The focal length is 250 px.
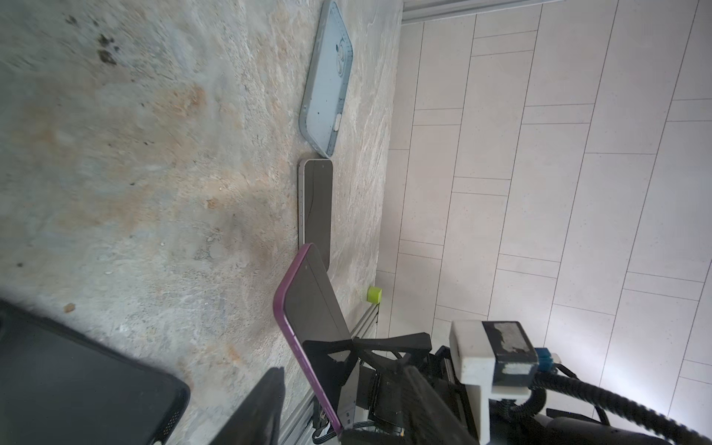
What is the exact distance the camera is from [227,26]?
0.17 m

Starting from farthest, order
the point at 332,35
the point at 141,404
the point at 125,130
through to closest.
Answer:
the point at 332,35 → the point at 141,404 → the point at 125,130

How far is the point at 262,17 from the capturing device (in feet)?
0.65

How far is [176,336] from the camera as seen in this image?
0.16 m

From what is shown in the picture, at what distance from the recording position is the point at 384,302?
2.511ft

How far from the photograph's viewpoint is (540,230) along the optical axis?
60.0cm

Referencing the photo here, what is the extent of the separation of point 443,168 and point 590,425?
0.58 meters

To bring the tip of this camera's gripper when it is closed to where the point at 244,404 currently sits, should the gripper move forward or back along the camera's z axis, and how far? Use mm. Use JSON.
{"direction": "back", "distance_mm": 21}

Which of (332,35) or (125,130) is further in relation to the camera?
(332,35)

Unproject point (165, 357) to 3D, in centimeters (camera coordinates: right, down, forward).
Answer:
(-11.3, 7.1, 15.8)

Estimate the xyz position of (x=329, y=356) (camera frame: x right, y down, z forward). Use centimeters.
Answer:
(-1.1, 8.8, 19.5)

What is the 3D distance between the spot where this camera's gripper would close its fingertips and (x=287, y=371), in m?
0.24

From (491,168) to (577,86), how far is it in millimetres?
219

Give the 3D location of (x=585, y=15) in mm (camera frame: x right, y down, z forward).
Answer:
(512, -438, 528)

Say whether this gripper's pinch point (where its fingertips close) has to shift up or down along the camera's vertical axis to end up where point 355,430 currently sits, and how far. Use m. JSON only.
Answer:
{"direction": "down", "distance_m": 0.088}

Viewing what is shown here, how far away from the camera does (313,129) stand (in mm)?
282

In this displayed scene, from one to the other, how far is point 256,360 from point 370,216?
38.6cm

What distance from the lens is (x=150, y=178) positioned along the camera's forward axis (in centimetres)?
13.7

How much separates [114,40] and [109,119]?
3.4cm

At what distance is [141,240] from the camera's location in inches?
5.40

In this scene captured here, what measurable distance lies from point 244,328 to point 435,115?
667 mm

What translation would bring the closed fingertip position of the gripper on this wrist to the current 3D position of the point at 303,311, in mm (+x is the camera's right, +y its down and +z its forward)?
(-26, -5, 72)

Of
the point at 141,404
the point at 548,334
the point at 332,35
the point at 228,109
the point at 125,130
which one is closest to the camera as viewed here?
the point at 125,130

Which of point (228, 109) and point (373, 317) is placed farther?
point (373, 317)

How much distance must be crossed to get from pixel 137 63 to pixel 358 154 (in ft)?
1.13

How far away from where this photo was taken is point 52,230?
10.5 centimetres

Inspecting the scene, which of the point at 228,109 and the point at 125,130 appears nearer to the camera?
the point at 125,130
